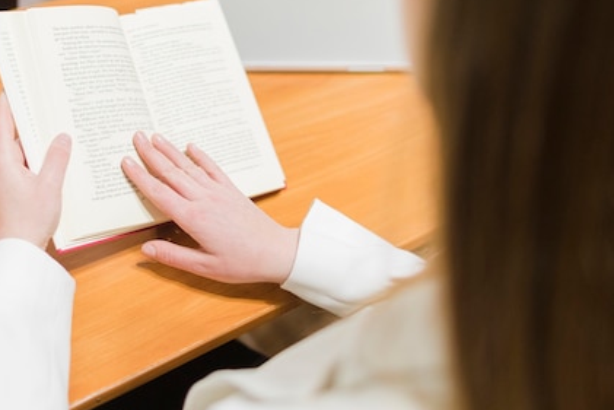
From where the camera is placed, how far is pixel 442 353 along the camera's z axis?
1.62ft

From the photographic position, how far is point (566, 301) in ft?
1.35

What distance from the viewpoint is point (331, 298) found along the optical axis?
0.85m

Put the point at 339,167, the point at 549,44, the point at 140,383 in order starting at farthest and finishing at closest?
the point at 339,167 > the point at 140,383 > the point at 549,44

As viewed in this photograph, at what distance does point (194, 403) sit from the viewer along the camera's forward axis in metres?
0.70

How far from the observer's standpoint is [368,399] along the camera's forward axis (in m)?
0.50

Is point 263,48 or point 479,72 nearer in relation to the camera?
point 479,72

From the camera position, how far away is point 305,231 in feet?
2.82

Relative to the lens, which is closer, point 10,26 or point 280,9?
point 10,26

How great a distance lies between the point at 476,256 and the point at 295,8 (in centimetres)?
81

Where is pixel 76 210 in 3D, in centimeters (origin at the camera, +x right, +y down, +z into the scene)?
(-24, 1, 81)

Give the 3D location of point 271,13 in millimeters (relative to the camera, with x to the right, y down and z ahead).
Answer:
(-51, -281, 1142)

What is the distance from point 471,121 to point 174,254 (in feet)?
1.60

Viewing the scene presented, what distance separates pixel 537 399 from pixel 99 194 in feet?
1.74

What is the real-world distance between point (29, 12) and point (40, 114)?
0.40 feet

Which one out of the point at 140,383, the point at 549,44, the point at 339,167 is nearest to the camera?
the point at 549,44

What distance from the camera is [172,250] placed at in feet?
2.69

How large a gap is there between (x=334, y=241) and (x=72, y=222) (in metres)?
0.28

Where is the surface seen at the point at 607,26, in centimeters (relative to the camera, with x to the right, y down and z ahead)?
(13, -8, 35)

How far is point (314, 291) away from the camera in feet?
2.76

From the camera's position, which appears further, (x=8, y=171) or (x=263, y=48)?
(x=263, y=48)

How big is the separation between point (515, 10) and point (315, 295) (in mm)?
524

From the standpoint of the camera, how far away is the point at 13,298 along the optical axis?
719 millimetres
